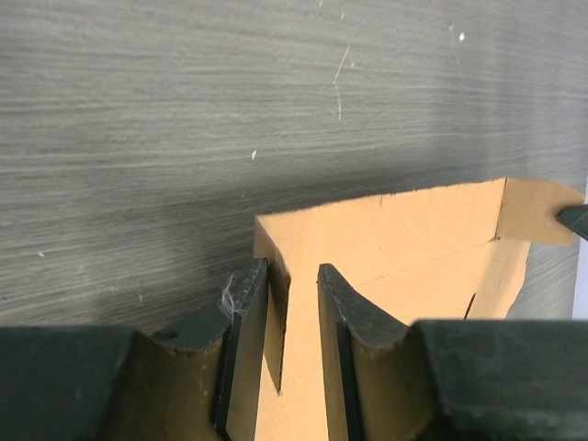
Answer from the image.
In the comparison between the spot at 521,139 and the spot at 32,152, the closer to the camera is the spot at 32,152.
The spot at 332,385 lies at a distance from the spot at 493,209 of about 291mm.
Seen from the camera, the spot at 332,385 lies at a depth of 87mm.
Checking the spot at 275,416 against the spot at 493,209, the one with less depth is the spot at 275,416.
Between the spot at 441,121 and the spot at 344,347, the one lying at greater depth is the spot at 441,121.
